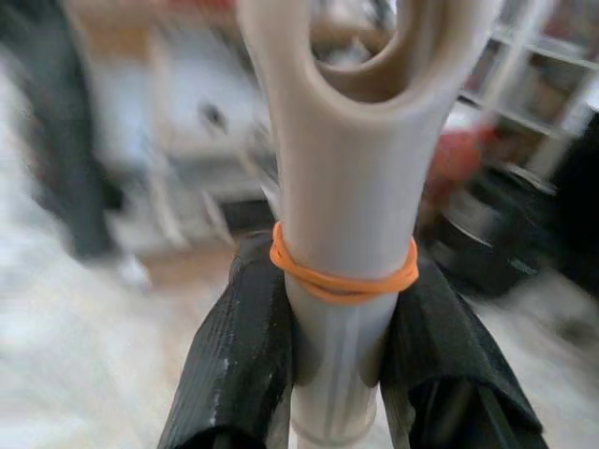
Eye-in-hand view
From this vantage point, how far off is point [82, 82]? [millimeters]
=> Its depth is about 871 mm.
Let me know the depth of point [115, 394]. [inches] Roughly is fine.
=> Estimated at 33 in.
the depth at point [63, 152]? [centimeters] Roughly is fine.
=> 90 cm from the camera.
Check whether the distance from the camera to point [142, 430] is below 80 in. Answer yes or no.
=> yes
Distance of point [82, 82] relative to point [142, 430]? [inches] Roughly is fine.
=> ~31 in
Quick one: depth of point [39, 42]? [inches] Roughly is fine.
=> 32 in.
